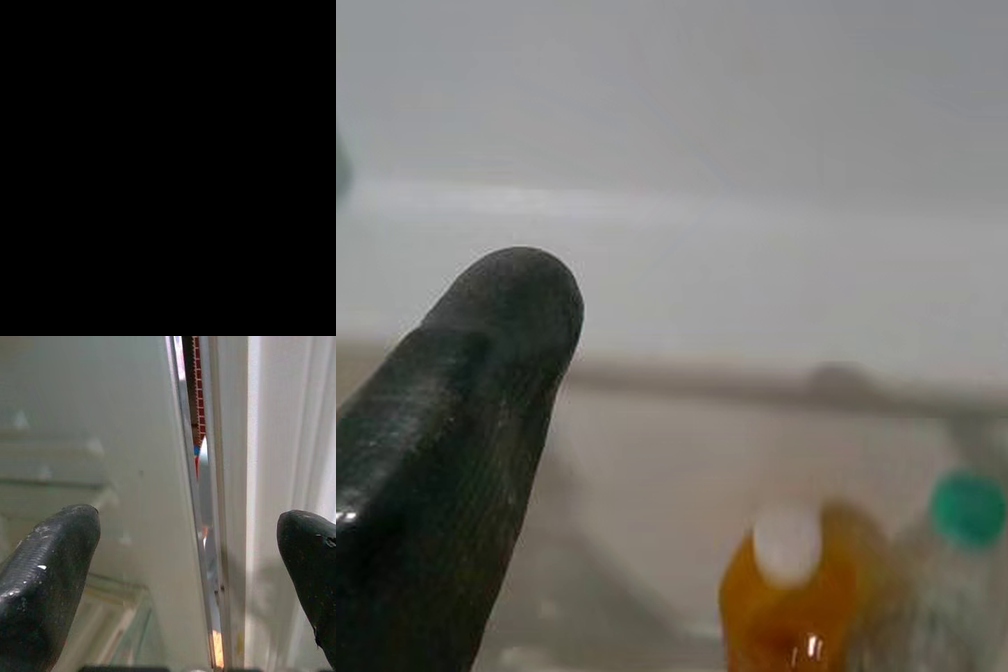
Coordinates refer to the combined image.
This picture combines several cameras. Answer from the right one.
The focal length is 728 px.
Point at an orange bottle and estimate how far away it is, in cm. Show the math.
Position in the image: (787, 598)
Edges: (725, 572), (853, 621)
Apparent span = sqrt((853 - 725)^2 + (621 - 572)^2) = 137 px
True span: about 5.9 cm
Depth = focal length * true span / apparent span = 728 * 5.9 / 137 = 31.4 cm
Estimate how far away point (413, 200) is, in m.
0.23
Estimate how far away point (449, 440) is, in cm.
6.4
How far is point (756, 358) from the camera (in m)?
0.19
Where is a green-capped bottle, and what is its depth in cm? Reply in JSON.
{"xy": [947, 587], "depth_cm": 29.5}
